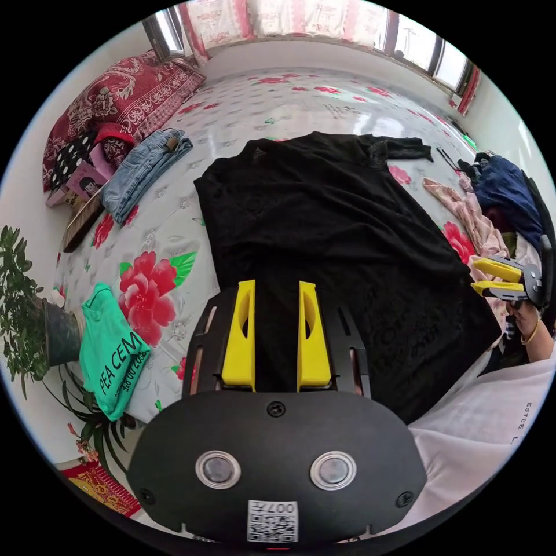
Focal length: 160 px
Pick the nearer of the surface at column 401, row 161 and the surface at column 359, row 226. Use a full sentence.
The nearer to the camera, of the surface at column 401, row 161 and the surface at column 359, row 226, is the surface at column 359, row 226.

